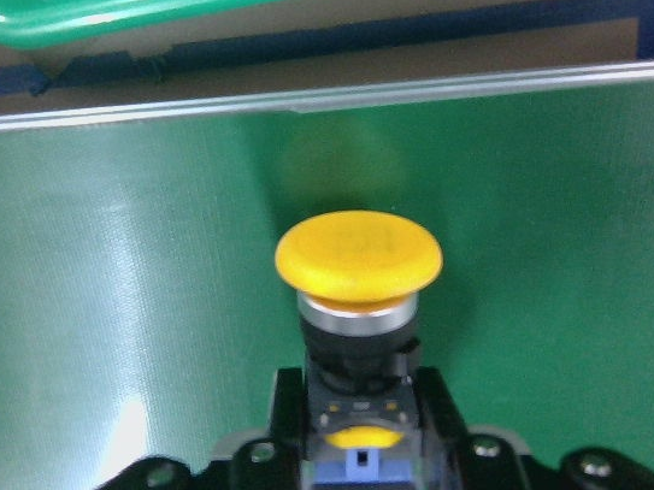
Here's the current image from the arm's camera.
Quick question, how long is the yellow button seen at column 354, row 258 in centimeters? Roughly is fine. Number only.
Answer:
4
